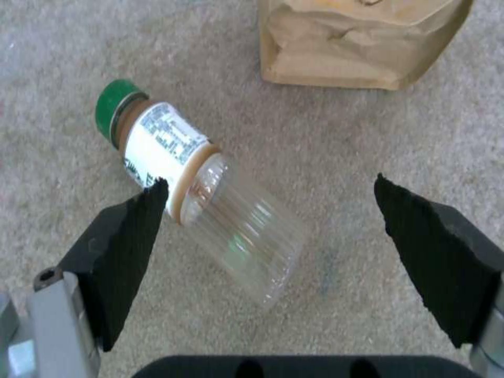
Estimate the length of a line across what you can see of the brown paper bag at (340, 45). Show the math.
Real span: about 13.7 cm
Edges: (260, 45), (447, 45)
Span in pixels = 447 - 260 = 187 px
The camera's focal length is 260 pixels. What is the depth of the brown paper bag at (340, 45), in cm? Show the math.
Depth = focal length * real span / span in pixels = 260 * 13.7 / 187 = 19.0 cm
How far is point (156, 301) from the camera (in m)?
0.196
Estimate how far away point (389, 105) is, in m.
0.237
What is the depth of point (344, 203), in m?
0.215
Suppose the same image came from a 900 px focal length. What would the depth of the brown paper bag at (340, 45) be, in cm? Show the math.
Depth = focal length * real span / span in pixels = 900 * 13.7 / 187 = 65.9 cm
